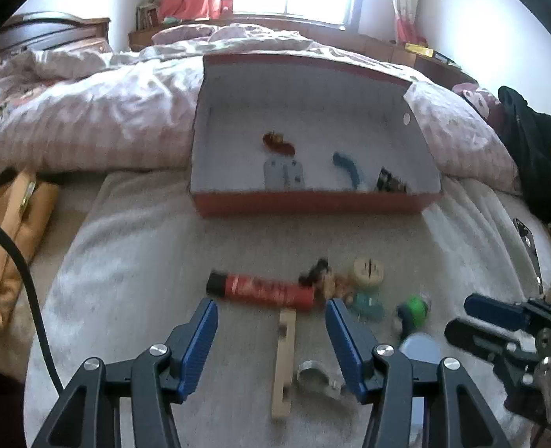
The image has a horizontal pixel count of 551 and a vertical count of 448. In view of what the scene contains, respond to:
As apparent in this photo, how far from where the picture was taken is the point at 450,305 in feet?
0.599

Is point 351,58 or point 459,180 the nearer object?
point 459,180

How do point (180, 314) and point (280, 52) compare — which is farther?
point (280, 52)

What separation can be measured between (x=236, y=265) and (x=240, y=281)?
2.7 cm

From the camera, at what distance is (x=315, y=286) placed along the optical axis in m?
0.181

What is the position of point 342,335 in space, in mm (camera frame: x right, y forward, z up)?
(28, 89, -46)

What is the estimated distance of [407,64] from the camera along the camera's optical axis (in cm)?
171.7

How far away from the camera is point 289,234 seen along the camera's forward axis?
231mm

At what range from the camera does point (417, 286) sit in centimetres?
19.8

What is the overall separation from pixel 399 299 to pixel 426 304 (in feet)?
0.089

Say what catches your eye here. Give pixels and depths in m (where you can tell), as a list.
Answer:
- black cable (30, 291)
- metal clip (314, 374): 0.133 m
- green wheel toy (415, 311): 0.161 m
- cream disc (368, 271): 0.192 m
- wooden stick (284, 366): 0.135 m
- open red box (312, 205): 0.233 m

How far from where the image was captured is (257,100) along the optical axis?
296 millimetres

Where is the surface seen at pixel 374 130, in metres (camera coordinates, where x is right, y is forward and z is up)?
(0.149, 0.323, 0.143)

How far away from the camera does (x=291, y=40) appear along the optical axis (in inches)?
18.99

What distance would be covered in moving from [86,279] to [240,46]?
57.0 centimetres

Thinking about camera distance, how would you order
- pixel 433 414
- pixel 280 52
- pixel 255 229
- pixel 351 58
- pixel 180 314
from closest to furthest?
pixel 433 414, pixel 180 314, pixel 255 229, pixel 280 52, pixel 351 58

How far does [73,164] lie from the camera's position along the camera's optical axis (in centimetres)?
24.9

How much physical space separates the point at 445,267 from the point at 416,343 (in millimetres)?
116
